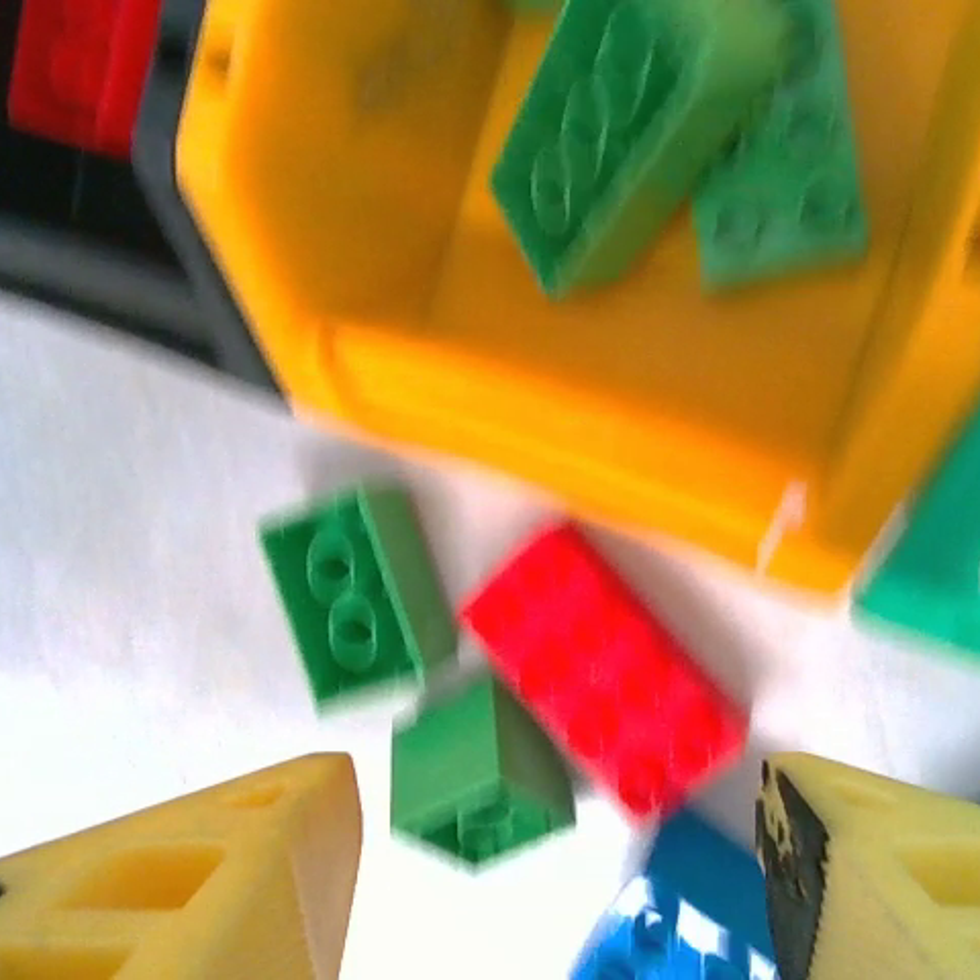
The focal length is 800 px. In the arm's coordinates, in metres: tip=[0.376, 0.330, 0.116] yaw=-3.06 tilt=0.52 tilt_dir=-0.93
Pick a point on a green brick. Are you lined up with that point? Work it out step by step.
Green brick: pixel (646, 82)
Going straight down, the gripper lands at: (665, 649)
Gap right in the image ≈ 0.001 m
Gap up in the image ≈ 0.109 m
Image right, in the arm's axes = (cos(yaw), sin(yaw)) = (cos(-3.06), sin(-3.06)) = (-0.997, -0.082)
Image up, in the arm's axes = (-sin(yaw), cos(yaw)) = (0.082, -0.997)
Move = gap right × image right + gap up × image up = 0.001 × (-0.997, -0.082) + 0.109 × (0.082, -0.997) = (0.008, -0.109) m
New position = tip + move = (0.376, 0.330) + (0.008, -0.109) = (0.384, 0.221) m
Distance to move = √(0.008² + (-0.109)²) = 0.109 m
Lined up (within 0.02 m)? 0.109 ≥ 0.02, so no
